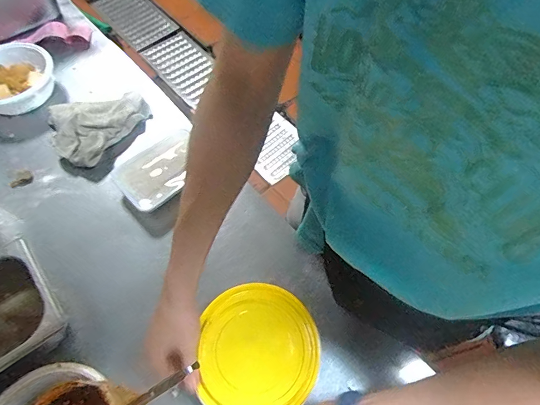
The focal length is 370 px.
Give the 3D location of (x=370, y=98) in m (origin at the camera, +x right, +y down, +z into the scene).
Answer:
(0.070, -0.071, 0.257)

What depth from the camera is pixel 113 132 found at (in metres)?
0.722

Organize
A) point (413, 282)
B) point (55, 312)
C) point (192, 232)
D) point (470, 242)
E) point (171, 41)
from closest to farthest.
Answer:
point (470, 242) → point (413, 282) → point (192, 232) → point (55, 312) → point (171, 41)

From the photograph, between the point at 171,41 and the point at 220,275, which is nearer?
the point at 220,275

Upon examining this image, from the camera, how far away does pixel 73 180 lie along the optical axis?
695 millimetres

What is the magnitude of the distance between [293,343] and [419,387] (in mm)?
181

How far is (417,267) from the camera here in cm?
33.7

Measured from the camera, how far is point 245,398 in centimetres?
45.6

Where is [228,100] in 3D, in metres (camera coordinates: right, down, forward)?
(-0.042, -0.104, 0.383)

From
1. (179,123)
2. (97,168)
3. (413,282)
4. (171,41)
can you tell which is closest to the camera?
(413,282)

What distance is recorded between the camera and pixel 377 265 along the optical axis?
0.374 metres

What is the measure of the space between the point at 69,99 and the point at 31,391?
563 millimetres

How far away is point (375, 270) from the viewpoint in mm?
378

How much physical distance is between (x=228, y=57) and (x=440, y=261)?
0.267 metres

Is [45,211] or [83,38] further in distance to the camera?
[83,38]

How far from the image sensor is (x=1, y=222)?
63.7cm

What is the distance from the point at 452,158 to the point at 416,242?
10.2 centimetres

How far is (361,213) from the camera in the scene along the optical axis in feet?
1.207

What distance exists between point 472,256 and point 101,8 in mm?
2230

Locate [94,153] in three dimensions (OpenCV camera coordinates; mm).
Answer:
(-321, -90, 696)

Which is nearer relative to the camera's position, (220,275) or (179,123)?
(220,275)

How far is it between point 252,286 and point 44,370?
28.4 cm

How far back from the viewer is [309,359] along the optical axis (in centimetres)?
47.7
